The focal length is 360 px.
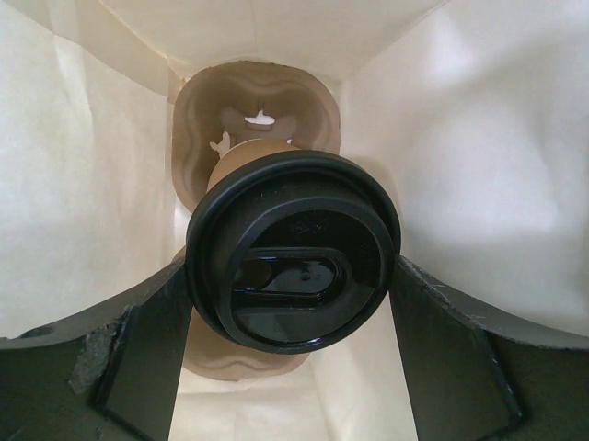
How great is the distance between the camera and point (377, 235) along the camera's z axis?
0.437ft

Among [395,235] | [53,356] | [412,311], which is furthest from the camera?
[395,235]

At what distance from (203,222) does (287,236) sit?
1.16 inches

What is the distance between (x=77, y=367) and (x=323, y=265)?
0.282 ft

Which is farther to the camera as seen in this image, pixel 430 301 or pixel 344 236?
pixel 344 236

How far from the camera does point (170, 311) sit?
11.6 cm

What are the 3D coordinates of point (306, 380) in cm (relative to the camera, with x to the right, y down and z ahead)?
(0.8, 13.1, 29.9)

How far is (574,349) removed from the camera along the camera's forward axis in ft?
0.168

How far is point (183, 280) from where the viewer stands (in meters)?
0.129

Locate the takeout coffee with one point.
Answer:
[293, 254]

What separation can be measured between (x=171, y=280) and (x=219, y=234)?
0.022 metres

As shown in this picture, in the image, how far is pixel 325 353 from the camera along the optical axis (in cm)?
28.9

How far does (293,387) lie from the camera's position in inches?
11.86

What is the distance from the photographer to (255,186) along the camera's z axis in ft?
0.413

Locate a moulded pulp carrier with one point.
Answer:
[252,101]

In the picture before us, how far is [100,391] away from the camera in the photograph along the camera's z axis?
0.246 ft

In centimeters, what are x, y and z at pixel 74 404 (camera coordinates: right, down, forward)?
(-4.2, 3.4, 6.7)

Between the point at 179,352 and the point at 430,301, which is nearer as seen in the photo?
the point at 430,301

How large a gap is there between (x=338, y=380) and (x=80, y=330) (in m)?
0.245
